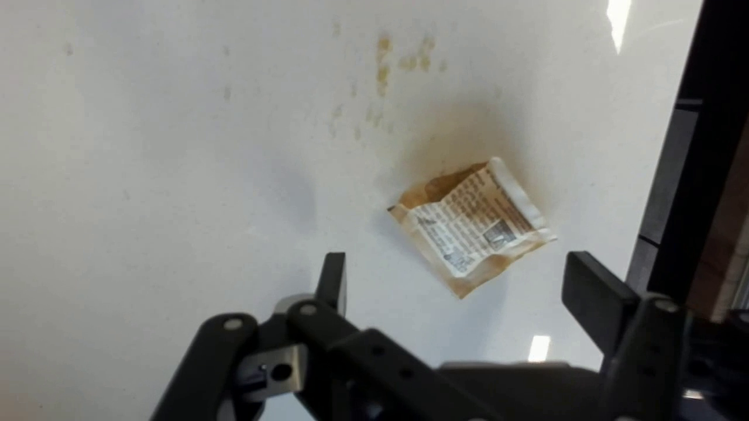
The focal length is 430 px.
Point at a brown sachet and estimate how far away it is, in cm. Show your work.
Location: (470, 227)
Edge pixels: (421, 253), (522, 188)
Size in the image = √((522 − 421)² + (253 − 188)²) = 120 px
Real size ≈ 4.8 cm
Distance = focal length × real size ÷ size in the image = 430 × 4.8 ÷ 120 = 17.2 cm
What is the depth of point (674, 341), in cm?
9.5
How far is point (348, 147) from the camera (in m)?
0.17
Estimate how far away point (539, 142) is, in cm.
17.1
